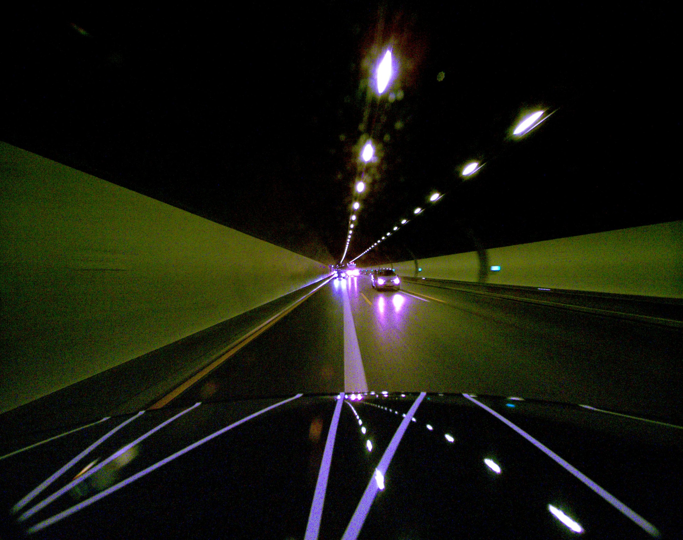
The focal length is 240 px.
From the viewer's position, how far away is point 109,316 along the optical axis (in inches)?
157

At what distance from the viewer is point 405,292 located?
15.8 metres

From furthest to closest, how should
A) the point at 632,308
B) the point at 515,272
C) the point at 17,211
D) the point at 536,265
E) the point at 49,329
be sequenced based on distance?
the point at 515,272, the point at 536,265, the point at 632,308, the point at 49,329, the point at 17,211

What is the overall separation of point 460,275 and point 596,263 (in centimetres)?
1406

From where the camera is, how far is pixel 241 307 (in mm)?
8735

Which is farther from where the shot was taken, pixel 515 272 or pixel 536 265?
pixel 515 272

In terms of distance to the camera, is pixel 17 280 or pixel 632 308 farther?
pixel 632 308

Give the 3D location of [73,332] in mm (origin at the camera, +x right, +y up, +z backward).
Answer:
(-3861, -859, -3440)

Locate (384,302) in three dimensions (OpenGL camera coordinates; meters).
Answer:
(2.03, -1.43, -11.68)

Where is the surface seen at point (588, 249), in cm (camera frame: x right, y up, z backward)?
(1281, 121, -1253)

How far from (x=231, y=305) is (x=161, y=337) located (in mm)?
3117

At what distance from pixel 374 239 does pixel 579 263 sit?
39.9 metres

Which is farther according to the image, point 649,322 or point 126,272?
point 649,322

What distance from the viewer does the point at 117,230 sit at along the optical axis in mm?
4174

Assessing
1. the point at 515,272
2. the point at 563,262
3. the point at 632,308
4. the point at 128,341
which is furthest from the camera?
the point at 515,272

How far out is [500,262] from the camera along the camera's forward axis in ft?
64.5

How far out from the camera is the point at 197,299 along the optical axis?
6.35 metres

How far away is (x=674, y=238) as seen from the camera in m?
9.24

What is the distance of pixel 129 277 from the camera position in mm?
4451

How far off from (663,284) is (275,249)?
17.2m

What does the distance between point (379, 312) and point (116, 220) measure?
753cm

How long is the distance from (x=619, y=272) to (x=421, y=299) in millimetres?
9099

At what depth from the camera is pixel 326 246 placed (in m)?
34.6
